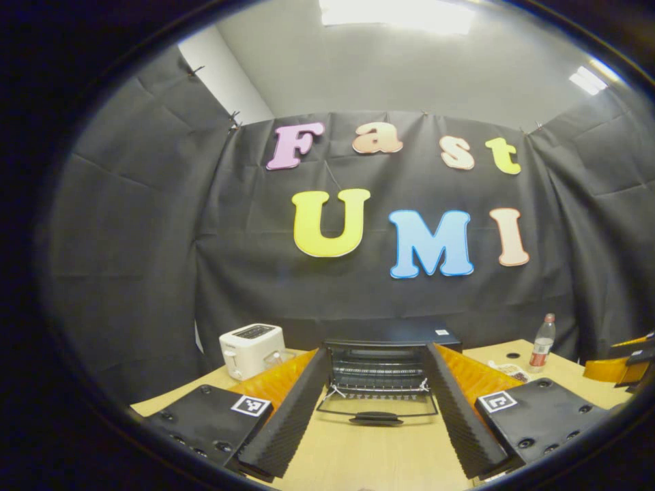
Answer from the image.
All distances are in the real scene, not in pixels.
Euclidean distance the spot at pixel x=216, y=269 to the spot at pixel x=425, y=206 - 104.5 cm
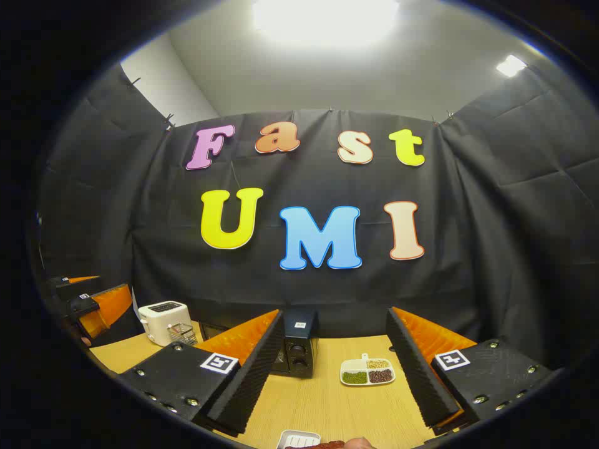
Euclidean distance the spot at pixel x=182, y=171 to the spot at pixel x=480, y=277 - 161.3 cm
